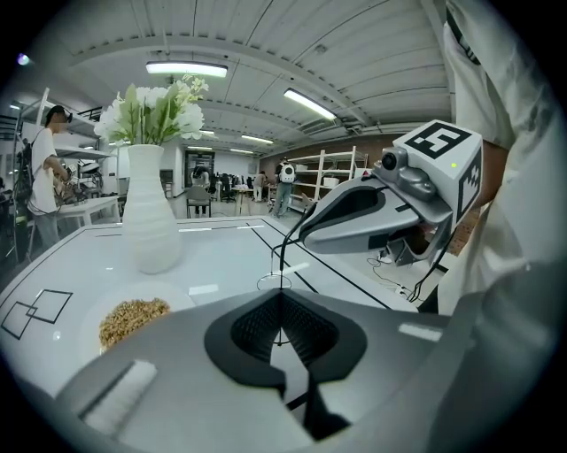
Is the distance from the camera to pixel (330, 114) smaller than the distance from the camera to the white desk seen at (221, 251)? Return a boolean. False
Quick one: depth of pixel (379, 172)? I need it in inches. 4.9 in.
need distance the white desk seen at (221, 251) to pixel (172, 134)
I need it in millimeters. 243 mm.
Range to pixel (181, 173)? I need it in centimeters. 466.3 cm.
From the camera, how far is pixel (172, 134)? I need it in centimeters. 14.5 cm.
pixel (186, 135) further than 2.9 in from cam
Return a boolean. True
